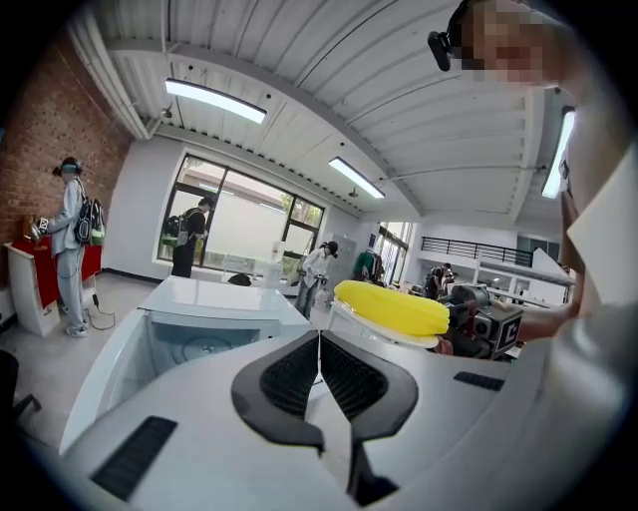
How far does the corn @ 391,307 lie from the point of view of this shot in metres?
roughly 0.16m
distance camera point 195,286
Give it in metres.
roughly 0.42m
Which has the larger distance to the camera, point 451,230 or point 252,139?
point 451,230
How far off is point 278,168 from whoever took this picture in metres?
roughly 2.89m
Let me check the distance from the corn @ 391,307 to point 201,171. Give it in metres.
roughly 3.79m
